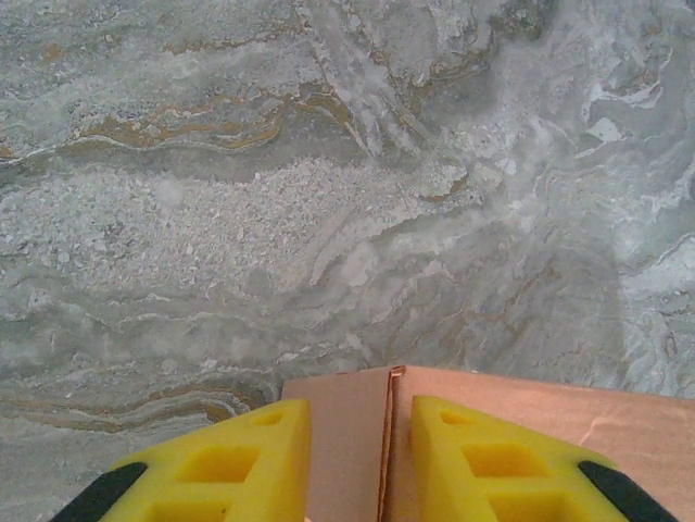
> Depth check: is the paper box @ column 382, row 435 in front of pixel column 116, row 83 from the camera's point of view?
Yes.
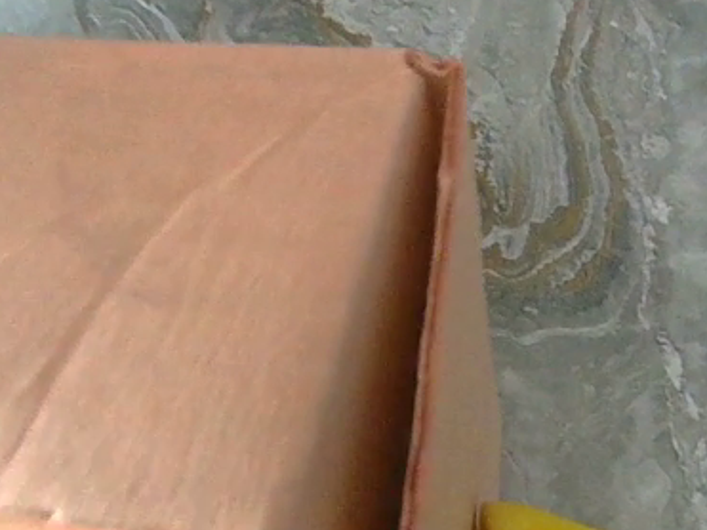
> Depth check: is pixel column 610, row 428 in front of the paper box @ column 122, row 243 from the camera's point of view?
No.
